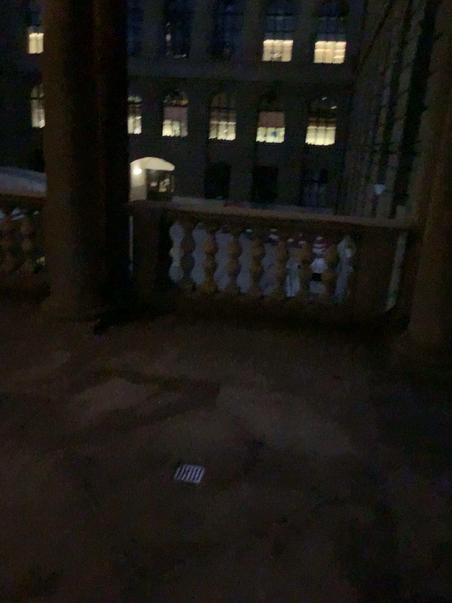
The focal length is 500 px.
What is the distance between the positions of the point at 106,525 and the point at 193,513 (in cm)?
37

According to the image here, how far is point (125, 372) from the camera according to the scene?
349 centimetres

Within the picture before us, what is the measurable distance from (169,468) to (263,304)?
241 centimetres

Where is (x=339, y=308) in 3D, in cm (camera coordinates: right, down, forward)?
(104, 12, 455)

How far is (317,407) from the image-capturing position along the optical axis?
3.18 m

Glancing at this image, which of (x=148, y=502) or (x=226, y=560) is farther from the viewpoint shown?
(x=148, y=502)

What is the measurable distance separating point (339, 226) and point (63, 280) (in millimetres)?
2368

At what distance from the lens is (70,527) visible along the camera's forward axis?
2.08 m

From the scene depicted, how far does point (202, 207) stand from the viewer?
4496 mm

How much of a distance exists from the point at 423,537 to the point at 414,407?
1.20 m

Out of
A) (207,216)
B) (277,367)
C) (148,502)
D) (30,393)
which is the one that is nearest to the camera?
(148,502)

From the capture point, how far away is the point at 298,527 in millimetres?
2158

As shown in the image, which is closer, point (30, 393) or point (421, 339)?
point (30, 393)

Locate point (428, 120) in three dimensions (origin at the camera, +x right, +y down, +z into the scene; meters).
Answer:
(1.64, -1.41, 4.04)

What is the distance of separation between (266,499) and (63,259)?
8.52 feet

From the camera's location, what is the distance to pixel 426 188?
162 inches

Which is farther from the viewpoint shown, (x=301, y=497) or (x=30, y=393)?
(x=30, y=393)

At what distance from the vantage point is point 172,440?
2.76 m

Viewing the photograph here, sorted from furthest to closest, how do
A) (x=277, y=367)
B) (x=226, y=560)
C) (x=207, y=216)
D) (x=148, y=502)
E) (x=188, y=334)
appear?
(x=207, y=216) → (x=188, y=334) → (x=277, y=367) → (x=148, y=502) → (x=226, y=560)

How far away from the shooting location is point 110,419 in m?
2.92

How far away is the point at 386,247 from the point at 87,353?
2.61m

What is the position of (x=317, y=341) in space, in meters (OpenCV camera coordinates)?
(0.78, 0.39, 4.22)

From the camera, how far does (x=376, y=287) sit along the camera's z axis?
4391 millimetres
